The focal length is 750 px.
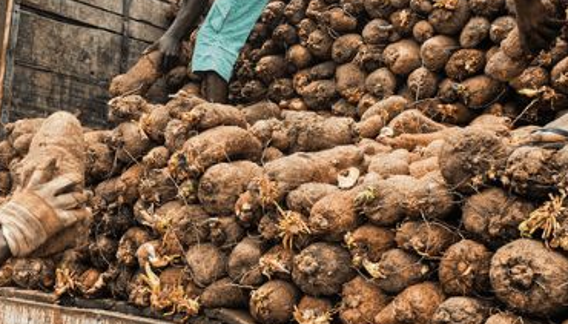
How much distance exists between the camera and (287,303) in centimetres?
266

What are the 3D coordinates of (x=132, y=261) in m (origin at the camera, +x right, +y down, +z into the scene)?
(-0.65, 0.43, 3.15)

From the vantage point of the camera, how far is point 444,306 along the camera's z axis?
235cm

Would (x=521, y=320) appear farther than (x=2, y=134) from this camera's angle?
No

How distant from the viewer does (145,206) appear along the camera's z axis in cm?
323

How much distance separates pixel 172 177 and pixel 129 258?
390 mm

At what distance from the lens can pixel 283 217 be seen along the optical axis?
9.11 feet

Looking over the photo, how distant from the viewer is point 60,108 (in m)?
4.38

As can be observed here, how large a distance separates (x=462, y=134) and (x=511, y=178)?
0.77 ft

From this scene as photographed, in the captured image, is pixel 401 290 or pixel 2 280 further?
pixel 2 280

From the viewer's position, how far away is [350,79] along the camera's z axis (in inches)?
171

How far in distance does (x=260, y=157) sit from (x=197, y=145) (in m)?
0.35

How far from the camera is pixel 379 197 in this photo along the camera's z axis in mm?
2639

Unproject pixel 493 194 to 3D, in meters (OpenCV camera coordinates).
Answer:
(0.65, 0.10, 2.42)

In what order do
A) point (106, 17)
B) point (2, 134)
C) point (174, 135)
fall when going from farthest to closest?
point (106, 17) → point (2, 134) → point (174, 135)

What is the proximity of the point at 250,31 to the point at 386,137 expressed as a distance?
1.64 meters

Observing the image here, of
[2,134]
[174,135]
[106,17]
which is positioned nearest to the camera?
[174,135]

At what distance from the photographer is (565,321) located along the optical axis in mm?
2196

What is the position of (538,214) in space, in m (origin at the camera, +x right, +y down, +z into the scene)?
(0.73, 0.15, 2.27)

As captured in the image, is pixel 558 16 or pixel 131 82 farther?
pixel 131 82

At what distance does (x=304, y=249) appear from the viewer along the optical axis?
2702mm

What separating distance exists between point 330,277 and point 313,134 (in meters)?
0.96

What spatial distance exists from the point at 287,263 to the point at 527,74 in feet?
5.00
